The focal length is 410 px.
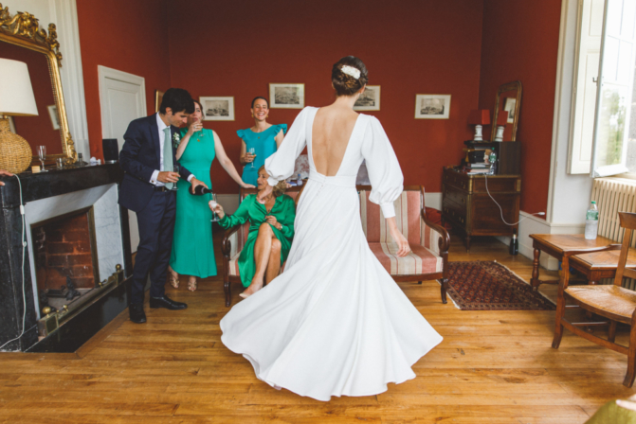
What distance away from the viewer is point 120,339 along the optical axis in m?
2.98

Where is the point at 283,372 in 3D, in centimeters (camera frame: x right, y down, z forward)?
(-17, 81, 206)

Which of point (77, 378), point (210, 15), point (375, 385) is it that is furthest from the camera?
point (210, 15)

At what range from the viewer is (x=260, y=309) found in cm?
244

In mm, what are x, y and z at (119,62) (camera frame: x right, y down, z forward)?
(-2384, -1796, 4929)

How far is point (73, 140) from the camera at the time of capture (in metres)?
3.86

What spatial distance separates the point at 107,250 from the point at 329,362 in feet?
9.40

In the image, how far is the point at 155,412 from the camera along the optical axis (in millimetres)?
2142

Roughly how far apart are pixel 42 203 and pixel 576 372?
3836 millimetres

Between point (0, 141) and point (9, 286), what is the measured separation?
0.95 meters

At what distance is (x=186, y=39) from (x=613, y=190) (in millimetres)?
6295

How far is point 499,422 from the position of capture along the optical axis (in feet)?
6.70

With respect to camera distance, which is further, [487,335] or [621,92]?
[621,92]

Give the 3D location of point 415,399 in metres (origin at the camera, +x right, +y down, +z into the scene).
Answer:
(0.54, 1.04, 2.24)

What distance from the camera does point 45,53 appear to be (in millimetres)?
3568

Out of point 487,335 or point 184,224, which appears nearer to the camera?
point 487,335

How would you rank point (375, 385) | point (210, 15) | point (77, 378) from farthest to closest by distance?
point (210, 15), point (77, 378), point (375, 385)

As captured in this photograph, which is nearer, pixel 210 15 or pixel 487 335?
pixel 487 335

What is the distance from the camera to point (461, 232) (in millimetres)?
5814

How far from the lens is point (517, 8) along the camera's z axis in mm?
5336

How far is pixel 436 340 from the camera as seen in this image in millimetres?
2491

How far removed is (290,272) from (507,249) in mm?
4049

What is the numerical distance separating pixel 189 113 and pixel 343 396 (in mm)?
2302
